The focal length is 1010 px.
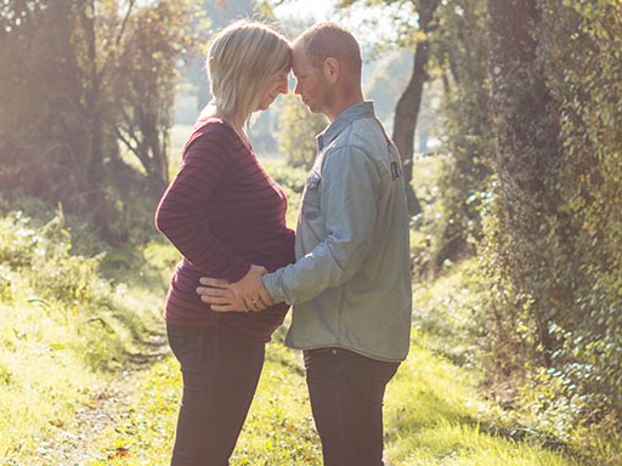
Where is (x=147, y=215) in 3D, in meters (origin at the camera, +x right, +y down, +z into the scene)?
(-4.46, -0.48, 28.09)

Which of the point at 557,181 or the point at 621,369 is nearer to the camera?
the point at 621,369

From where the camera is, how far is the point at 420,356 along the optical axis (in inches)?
466

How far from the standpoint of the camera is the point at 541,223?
397 inches

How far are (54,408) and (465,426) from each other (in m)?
3.46

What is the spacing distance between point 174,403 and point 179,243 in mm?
5471

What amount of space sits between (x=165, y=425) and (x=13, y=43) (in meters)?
18.9

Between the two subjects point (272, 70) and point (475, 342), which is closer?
point (272, 70)

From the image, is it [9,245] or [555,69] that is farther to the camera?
[9,245]

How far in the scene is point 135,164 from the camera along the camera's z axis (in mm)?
33430

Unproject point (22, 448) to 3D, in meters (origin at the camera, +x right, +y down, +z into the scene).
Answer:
(-2.07, 1.55, 7.47)

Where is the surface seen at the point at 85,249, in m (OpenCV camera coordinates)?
(-4.31, 0.31, 19.79)

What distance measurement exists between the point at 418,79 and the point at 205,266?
74.2ft

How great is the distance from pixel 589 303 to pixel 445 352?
154 inches

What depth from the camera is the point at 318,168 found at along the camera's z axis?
4.05 metres

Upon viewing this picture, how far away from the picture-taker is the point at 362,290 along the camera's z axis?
4026 millimetres

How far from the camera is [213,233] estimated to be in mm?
3926

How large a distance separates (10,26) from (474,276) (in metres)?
16.7

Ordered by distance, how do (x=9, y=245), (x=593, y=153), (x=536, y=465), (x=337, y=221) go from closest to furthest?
(x=337, y=221) → (x=536, y=465) → (x=593, y=153) → (x=9, y=245)

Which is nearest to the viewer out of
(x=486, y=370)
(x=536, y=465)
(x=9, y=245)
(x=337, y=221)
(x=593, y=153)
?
(x=337, y=221)

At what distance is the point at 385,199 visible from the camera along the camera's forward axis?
158 inches

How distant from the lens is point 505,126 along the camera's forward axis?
410 inches

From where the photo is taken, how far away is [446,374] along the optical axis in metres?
10.8
